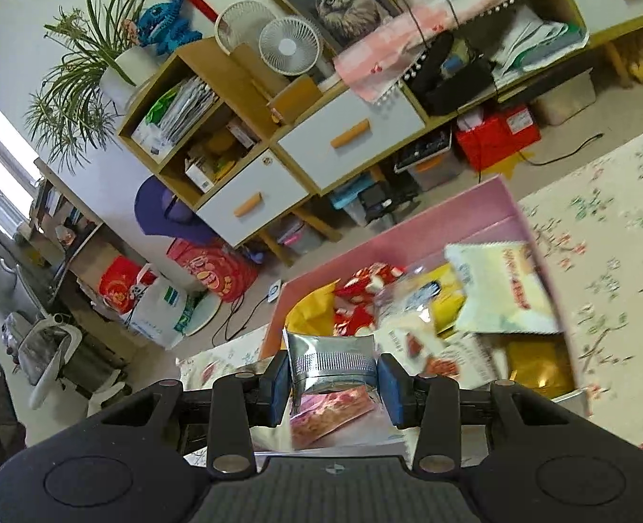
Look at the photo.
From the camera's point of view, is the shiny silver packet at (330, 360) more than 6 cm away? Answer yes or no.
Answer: Yes.
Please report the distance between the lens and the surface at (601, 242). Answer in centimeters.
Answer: 19.6 cm.
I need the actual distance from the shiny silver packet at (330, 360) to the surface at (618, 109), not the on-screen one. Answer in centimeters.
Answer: 105.9 cm.
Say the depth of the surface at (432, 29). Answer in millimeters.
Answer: 684 mm.
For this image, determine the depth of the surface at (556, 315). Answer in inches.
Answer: 6.6 in.
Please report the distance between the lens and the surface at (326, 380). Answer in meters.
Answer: 0.129 m.
